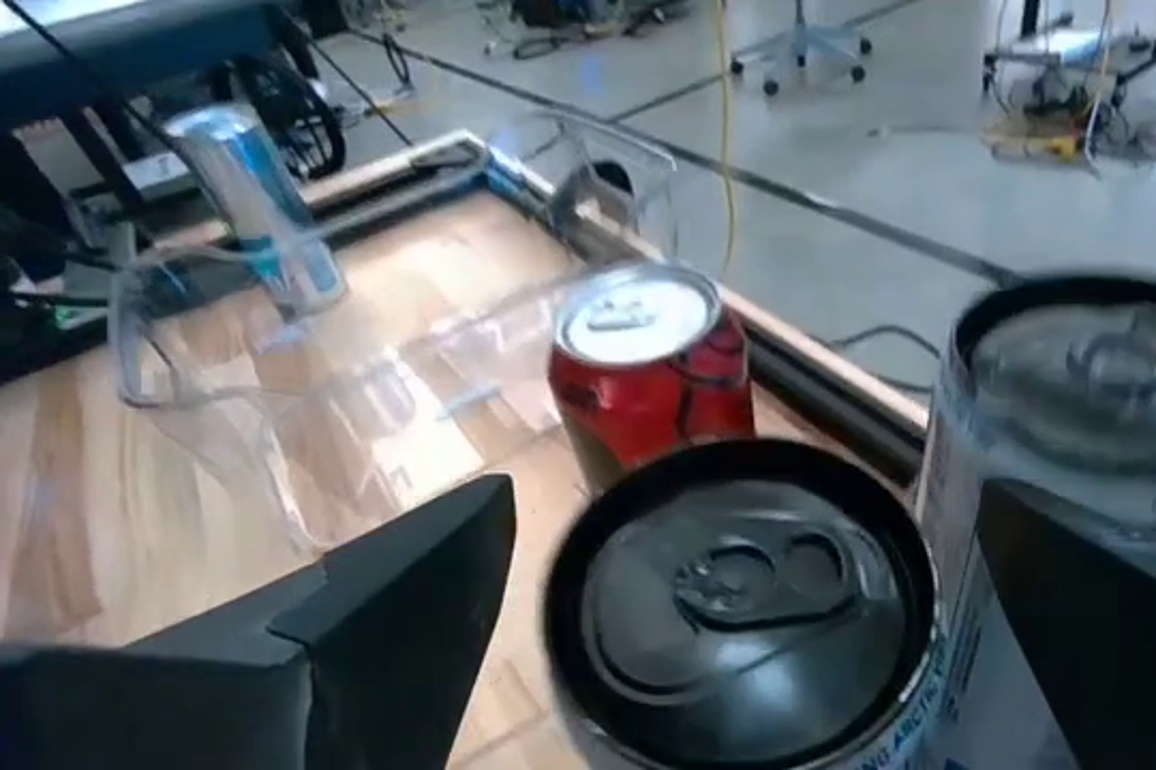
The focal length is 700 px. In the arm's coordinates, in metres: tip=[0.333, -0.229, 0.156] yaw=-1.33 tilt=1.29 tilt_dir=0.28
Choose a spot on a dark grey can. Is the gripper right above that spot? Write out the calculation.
Dark grey can: pixel (735, 589)
Where the gripper would land: (748, 508)
Error right in the picture: about -0.004 m
Error up in the picture: about -0.016 m
Picture right, in the arm's axes = (cos(yaw), sin(yaw)) = (cos(-1.33), sin(-1.33)) = (0.238, -0.971)
Picture up, in the arm's axes = (-sin(yaw), cos(yaw)) = (0.971, 0.238)
Move = error right * picture right + error up * picture up = -0.004 * (0.238, -0.971) + (-0.016) * (0.971, 0.238) = (-0.016, 0.000) m
Target = tip + move = (0.333, -0.229) + (-0.016, 0.000) = (0.317, -0.229) m
Length of the move = sqrt((-0.016)^2 + 0.000^2) = 0.016 m
Lined up (within 0.02 m)? 0.016 < 0.02, so yes
